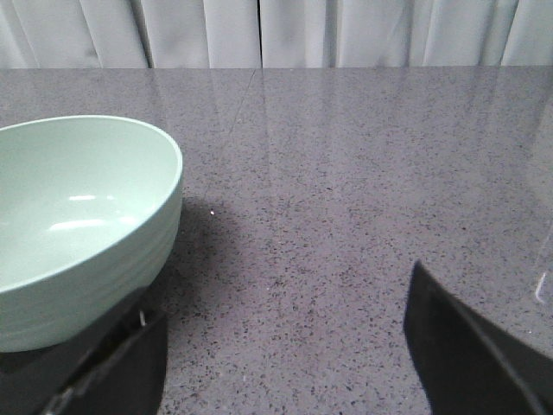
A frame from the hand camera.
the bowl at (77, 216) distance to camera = 36.7 cm
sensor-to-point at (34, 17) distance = 71.1 cm
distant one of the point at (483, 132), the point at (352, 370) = the point at (483, 132)
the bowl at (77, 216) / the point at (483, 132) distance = 44.6 cm
